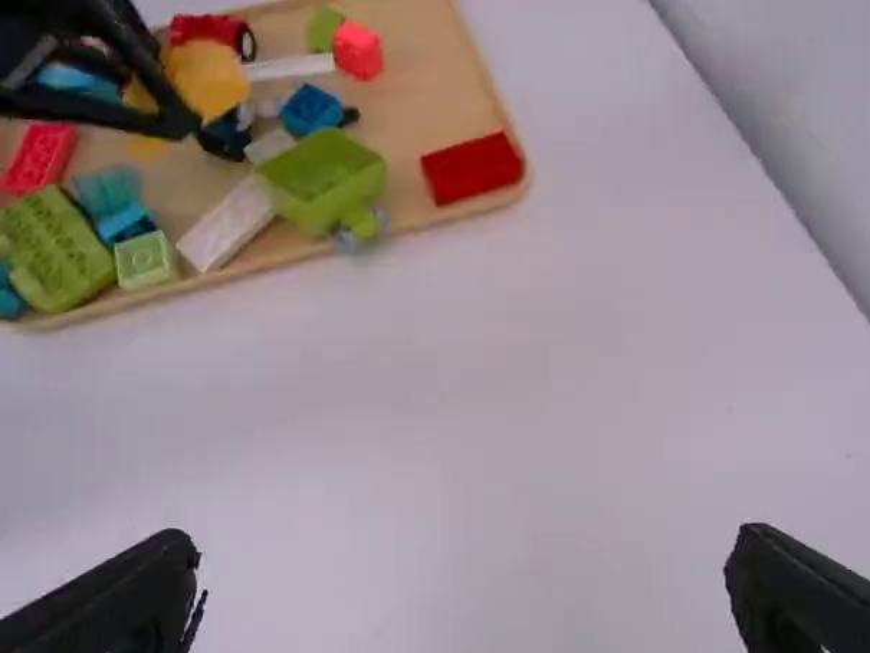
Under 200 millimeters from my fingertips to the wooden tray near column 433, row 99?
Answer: No.
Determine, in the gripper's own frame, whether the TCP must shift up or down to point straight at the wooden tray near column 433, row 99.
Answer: Up.
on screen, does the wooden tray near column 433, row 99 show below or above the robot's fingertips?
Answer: Above.
